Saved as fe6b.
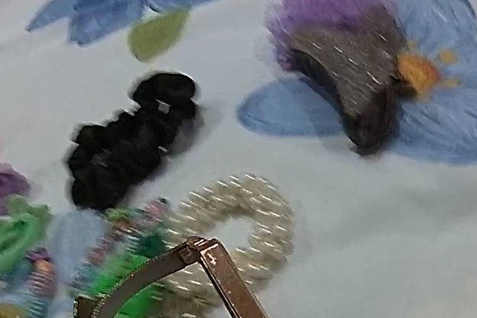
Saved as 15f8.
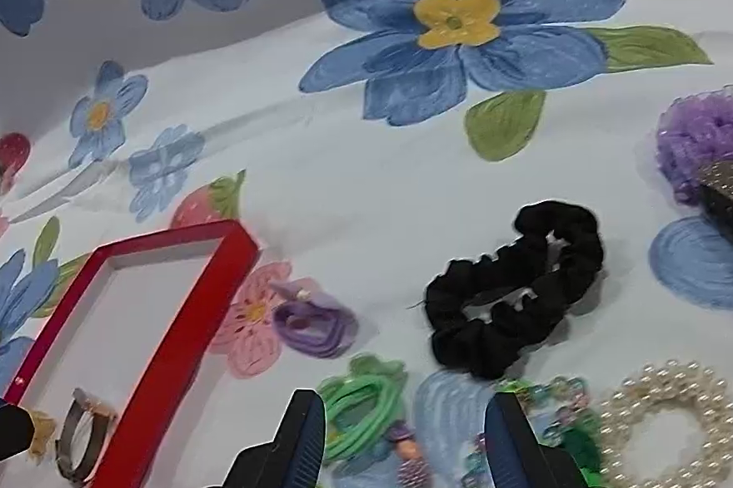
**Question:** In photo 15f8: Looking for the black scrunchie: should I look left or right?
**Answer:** right

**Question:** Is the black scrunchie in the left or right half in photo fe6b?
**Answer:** left

